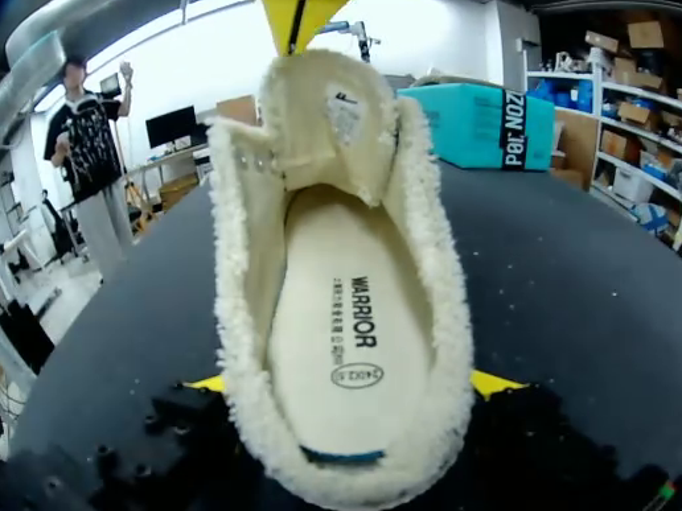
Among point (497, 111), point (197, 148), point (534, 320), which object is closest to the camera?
point (534, 320)

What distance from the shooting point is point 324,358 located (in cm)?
9.3

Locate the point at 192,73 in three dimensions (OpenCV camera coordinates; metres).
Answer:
(-1.817, -2.219, 2.458)

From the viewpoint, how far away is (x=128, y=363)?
0.121m

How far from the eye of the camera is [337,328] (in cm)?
10.6

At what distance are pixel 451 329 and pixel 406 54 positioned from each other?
12.333ft

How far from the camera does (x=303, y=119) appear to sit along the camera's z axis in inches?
5.05

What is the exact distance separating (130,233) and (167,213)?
4.953ft

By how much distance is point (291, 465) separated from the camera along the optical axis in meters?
0.053

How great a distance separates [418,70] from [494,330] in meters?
3.731

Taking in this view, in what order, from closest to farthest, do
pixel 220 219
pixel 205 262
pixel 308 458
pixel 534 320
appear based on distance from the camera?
pixel 308 458, pixel 220 219, pixel 534 320, pixel 205 262

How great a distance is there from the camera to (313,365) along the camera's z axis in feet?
0.295

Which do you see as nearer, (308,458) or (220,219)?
(308,458)

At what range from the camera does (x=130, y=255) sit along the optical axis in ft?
0.835

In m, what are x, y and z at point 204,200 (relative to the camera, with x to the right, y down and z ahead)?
(-0.215, -0.089, 0.393)

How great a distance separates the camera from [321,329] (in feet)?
0.345

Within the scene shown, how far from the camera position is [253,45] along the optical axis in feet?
8.063

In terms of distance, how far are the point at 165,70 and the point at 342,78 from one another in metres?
3.830

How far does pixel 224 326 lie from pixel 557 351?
0.149 metres

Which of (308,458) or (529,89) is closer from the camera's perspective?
(308,458)

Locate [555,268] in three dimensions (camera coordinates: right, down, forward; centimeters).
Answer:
(15.9, 0.8, 16.1)

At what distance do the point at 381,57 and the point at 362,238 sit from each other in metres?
3.561

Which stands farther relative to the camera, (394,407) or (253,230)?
(253,230)
